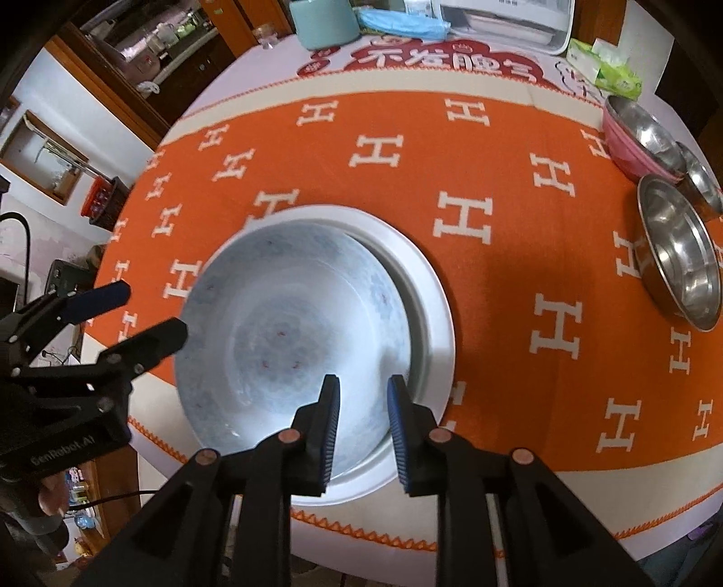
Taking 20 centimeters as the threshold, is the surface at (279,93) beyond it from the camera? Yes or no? Yes
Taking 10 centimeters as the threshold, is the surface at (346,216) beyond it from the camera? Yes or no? Yes
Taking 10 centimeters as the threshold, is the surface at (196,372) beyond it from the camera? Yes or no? Yes
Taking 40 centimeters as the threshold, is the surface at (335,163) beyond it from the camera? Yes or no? No
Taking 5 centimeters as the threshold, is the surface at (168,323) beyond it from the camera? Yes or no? Yes
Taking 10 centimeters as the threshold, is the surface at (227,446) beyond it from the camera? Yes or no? Yes
